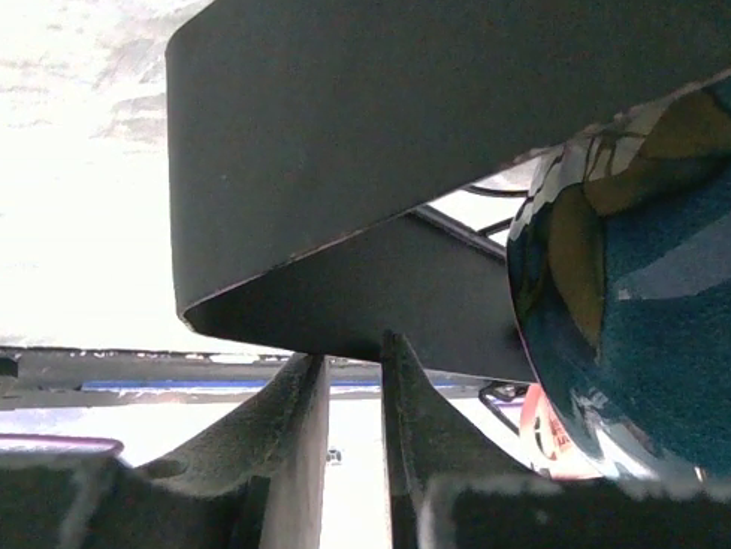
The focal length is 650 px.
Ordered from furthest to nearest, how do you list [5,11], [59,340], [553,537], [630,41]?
[59,340] → [5,11] → [630,41] → [553,537]

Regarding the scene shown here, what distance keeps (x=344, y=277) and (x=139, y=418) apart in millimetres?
418

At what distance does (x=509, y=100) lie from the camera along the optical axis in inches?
2.89

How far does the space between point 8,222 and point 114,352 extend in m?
0.165

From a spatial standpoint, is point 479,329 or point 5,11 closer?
point 5,11

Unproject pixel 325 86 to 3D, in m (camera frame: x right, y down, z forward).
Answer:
(-0.006, -0.027, 0.092)

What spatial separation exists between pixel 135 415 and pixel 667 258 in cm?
47.4

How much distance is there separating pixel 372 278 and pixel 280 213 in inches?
2.34

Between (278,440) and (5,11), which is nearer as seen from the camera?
(278,440)

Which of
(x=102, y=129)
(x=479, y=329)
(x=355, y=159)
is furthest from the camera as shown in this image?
(x=479, y=329)

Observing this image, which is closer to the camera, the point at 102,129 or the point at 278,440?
the point at 278,440

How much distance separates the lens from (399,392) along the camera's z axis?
10.2 centimetres

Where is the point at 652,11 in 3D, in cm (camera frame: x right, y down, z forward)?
(2.9, -2.7, 6.4)

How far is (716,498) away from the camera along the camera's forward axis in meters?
0.032

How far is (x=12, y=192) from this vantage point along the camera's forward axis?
19.0 centimetres

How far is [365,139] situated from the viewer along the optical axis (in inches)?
3.37

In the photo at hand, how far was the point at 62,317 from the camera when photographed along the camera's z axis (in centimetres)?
29.4

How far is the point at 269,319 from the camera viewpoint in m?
0.121

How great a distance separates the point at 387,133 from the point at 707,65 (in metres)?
0.038

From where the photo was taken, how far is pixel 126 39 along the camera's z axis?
139 millimetres

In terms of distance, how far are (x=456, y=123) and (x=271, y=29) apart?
0.137 feet

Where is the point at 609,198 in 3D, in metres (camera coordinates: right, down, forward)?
(0.036, -0.011, 0.094)

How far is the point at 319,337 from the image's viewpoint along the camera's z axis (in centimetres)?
13.0
